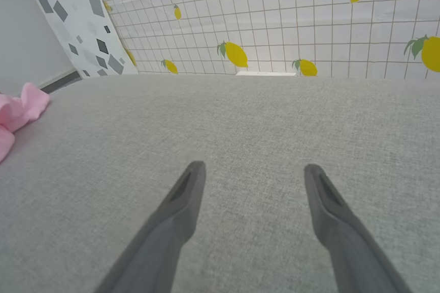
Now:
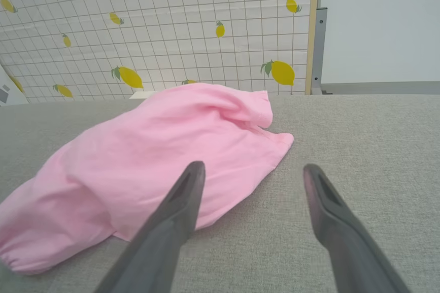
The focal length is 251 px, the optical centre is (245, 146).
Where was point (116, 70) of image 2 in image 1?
[222, 46]
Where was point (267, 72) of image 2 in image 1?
[415, 53]
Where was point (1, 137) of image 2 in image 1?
[88, 111]
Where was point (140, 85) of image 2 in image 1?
[245, 64]
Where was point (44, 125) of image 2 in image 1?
[135, 102]
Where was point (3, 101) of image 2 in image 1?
[119, 73]
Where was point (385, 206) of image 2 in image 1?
out of view
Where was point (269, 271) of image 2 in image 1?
out of view
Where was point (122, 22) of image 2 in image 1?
out of view
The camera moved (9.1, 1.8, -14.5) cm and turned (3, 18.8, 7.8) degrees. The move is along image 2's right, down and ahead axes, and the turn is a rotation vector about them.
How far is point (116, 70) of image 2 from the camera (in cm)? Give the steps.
In image 1: (222, 46)
Lens distortion: small
With the camera's turn undone = (222, 46) rotated by (-3, -18.8, -7.8) degrees = (120, 62)
Disparity in y = 62 − 70 = -8 px, too small to triangulate
Depth by eye ≈ 96.0 cm
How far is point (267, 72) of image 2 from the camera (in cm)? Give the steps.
In image 1: (415, 53)
Lens distortion: small
With the camera's turn undone = (415, 53) rotated by (-3, -18.8, -7.8) degrees = (302, 65)
Disparity in x = 302 − 267 = 35 px
Pixels from centre = 302 − 245 = 57 px
Depth = (focal length × move right − pixels from centre × move ahead) / disparity = (251 × 9.1 − 57 × (-14.5)) / 35 = (2284.1 − (-826.5)) / 35 = 3110.6 / 35 = 88.9 cm
